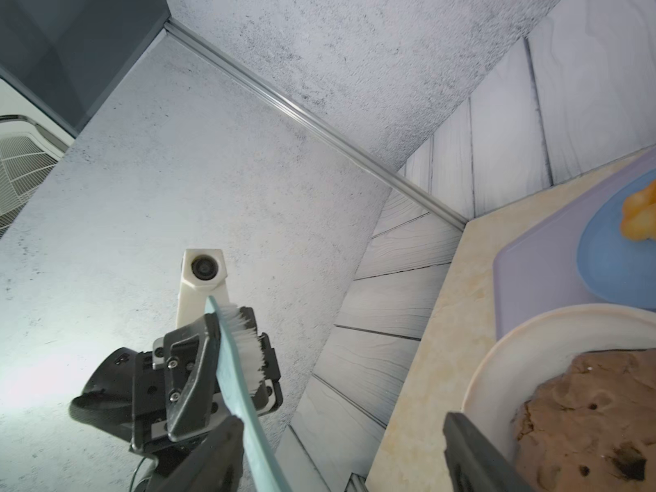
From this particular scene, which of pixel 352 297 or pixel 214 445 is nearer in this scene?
pixel 214 445

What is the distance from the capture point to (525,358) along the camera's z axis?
0.249m

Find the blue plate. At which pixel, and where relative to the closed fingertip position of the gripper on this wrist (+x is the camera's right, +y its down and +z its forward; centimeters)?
(634,277), offset (36.3, -2.0, 21.8)

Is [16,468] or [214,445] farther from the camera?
[16,468]

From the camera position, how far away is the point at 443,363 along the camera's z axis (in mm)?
559

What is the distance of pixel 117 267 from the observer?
2.080 feet

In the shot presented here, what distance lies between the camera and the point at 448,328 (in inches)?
23.68

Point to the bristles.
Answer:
(248, 354)

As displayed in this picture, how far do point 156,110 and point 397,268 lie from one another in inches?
28.18

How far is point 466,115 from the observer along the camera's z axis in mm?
558

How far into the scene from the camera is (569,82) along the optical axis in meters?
0.403

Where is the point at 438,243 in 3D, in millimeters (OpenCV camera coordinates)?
(321, -6, 777)

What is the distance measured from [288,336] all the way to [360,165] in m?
0.474

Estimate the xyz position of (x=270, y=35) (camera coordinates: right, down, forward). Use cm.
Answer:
(-14.0, -48.3, 71.0)

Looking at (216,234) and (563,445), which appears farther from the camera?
(216,234)

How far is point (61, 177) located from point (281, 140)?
1.610 feet

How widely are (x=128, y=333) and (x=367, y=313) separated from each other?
0.564 metres

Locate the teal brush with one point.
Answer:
(232, 374)

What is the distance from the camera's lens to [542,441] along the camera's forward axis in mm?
224

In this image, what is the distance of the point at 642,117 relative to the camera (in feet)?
1.218
